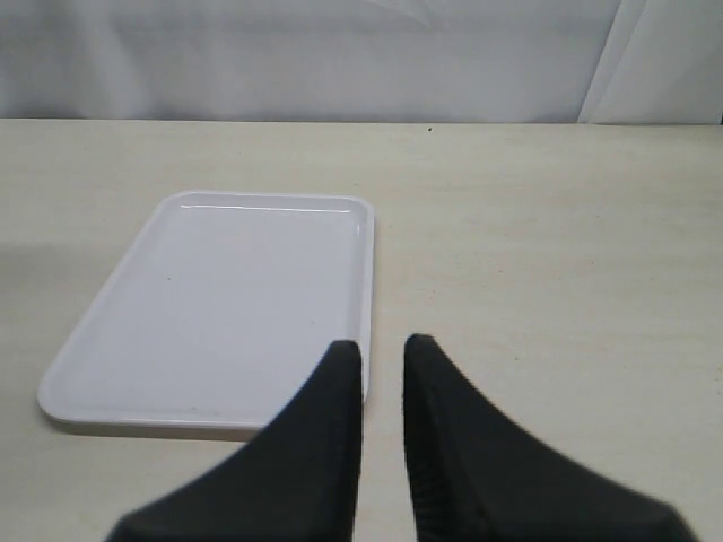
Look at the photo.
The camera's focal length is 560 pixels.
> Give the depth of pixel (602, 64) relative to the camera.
661 mm.
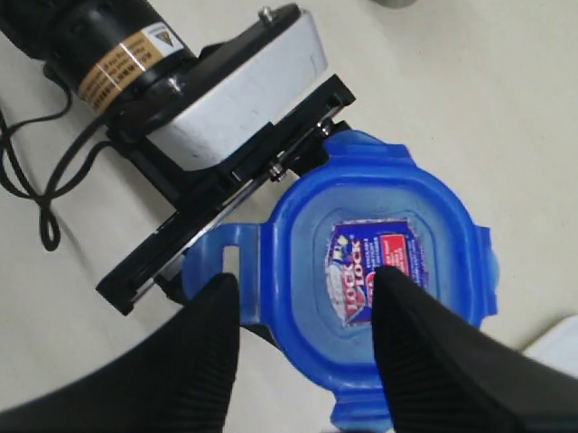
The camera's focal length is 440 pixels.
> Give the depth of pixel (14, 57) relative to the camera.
315 mm.
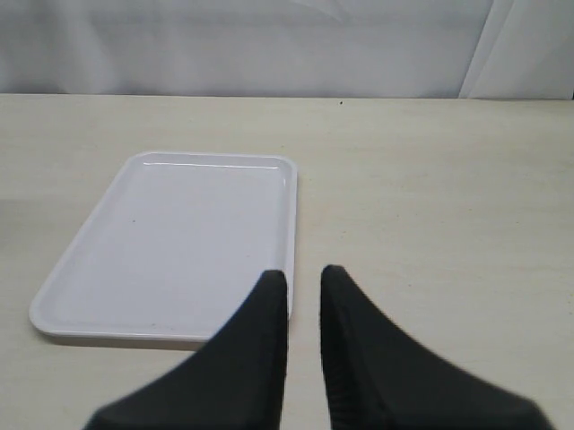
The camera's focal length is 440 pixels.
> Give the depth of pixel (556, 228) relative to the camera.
442 mm.
